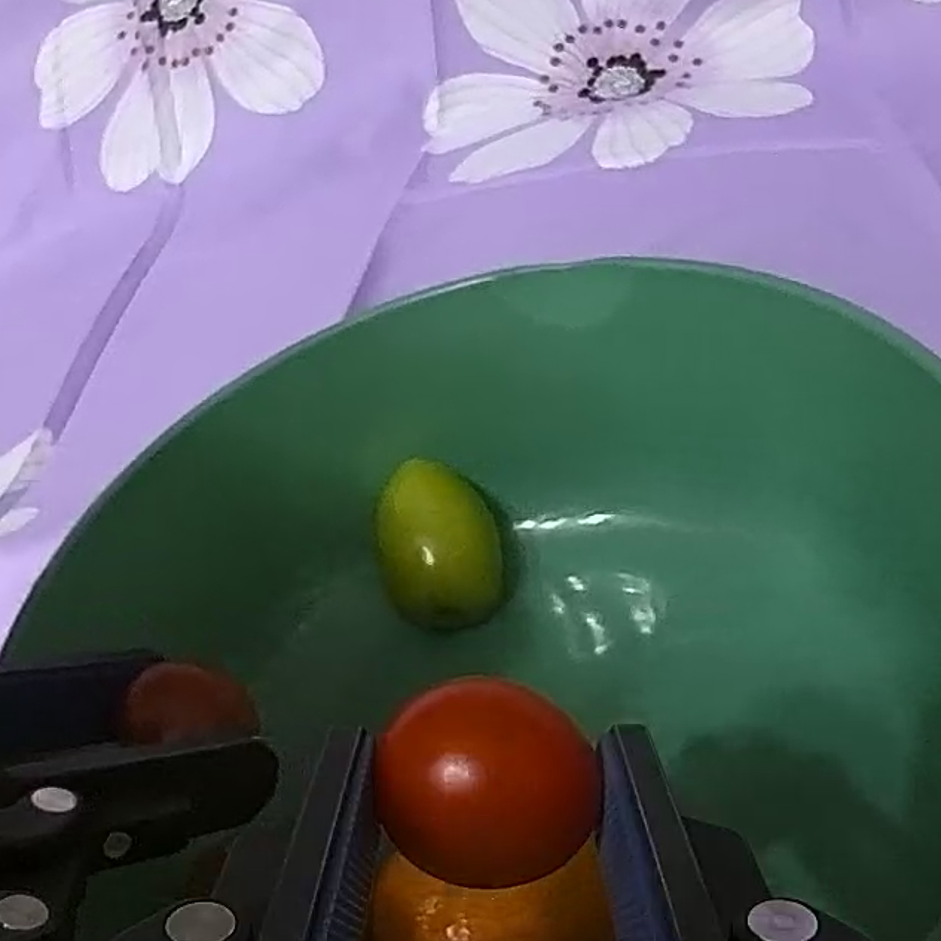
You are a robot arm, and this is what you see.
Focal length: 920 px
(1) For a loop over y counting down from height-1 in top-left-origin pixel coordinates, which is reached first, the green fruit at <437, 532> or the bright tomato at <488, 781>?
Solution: the bright tomato
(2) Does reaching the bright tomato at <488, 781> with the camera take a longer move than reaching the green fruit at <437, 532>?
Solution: no
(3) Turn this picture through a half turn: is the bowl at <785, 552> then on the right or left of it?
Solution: left
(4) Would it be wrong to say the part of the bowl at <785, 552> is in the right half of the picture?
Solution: no
